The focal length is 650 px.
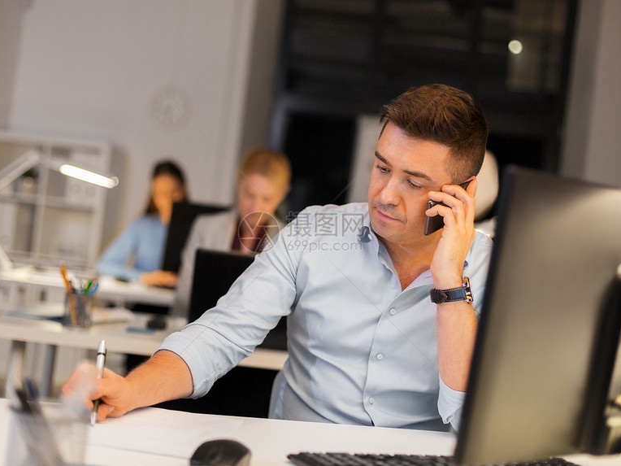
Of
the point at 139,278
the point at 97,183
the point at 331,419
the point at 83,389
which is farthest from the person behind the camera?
the point at 139,278

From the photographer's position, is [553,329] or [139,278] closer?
[553,329]

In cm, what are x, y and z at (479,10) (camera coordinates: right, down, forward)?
(125, -164, 482)

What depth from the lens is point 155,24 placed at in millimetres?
5159

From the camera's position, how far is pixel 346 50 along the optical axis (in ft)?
16.2

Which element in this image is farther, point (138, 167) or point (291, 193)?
point (138, 167)

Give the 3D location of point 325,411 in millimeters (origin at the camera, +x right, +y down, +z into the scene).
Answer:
(29, 341, 1237)

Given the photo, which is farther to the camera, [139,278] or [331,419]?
[139,278]

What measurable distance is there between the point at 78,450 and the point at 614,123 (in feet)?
15.8

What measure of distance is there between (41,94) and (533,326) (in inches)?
205

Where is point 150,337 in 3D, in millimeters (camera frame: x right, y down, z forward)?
(-484, 317, 1956)

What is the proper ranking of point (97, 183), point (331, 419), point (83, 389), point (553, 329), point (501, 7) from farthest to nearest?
point (501, 7)
point (97, 183)
point (331, 419)
point (553, 329)
point (83, 389)

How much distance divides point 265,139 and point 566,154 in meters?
2.32

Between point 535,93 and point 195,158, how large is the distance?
2625 millimetres

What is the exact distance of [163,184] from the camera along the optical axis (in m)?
4.21

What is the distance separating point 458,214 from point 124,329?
1293 mm

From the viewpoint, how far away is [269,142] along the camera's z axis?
199 inches

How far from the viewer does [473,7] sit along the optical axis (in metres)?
4.85

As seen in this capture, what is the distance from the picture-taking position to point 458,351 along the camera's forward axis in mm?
1089

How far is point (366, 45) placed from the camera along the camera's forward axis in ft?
16.2

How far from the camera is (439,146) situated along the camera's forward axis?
121 cm

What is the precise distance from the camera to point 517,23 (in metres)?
4.86

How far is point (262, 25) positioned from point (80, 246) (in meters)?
2.21
